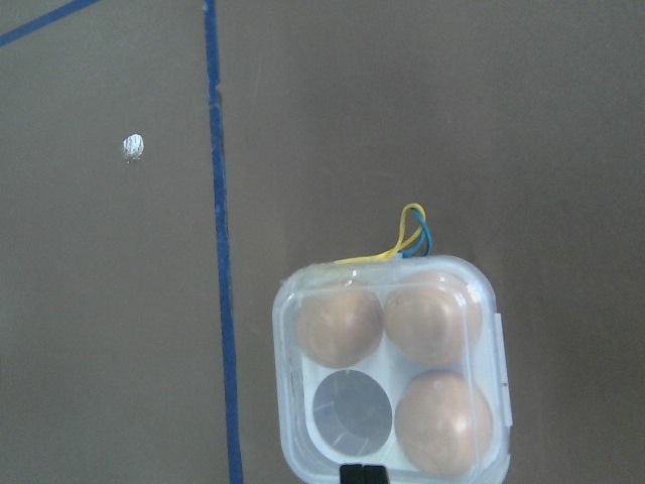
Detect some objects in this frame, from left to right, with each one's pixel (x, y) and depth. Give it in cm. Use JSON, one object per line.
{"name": "brown egg", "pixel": [340, 326], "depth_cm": 22.7}
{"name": "yellow and blue wire", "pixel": [420, 243], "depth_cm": 25.8}
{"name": "brown egg", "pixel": [430, 319], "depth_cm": 21.0}
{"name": "brown egg", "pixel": [442, 428], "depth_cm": 20.7}

